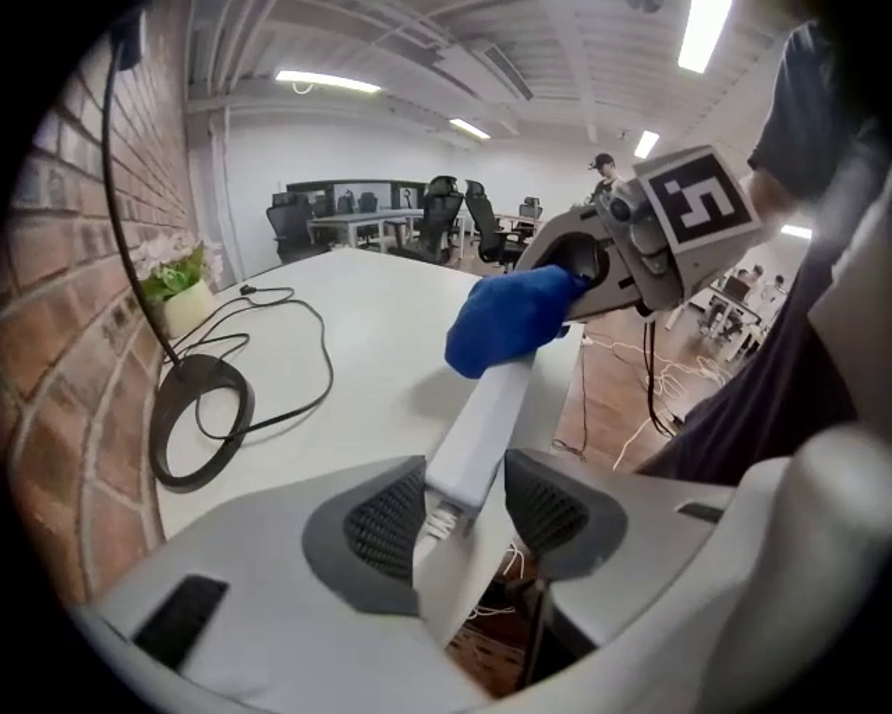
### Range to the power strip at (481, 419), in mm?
The depth is 111 mm.

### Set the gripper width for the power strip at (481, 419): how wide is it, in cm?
Looks like 3.0 cm.

